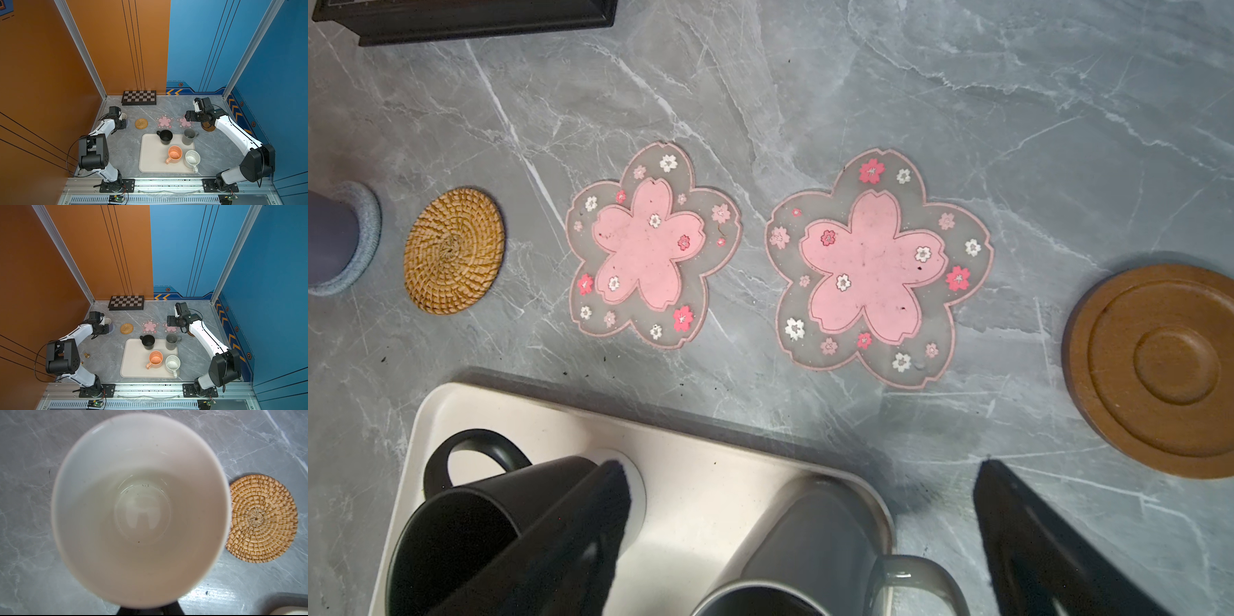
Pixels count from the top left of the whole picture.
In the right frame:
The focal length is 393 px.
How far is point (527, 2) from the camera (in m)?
0.342
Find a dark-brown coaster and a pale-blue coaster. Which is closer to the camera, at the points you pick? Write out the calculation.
Dark-brown coaster: pixel (1186, 369), depth ≈ 22.0 cm
Pale-blue coaster: pixel (364, 233), depth ≈ 37.1 cm
Compare the depths: 22.0 < 37.1
Closer: dark-brown coaster
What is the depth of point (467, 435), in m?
0.243
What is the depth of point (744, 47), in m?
0.323
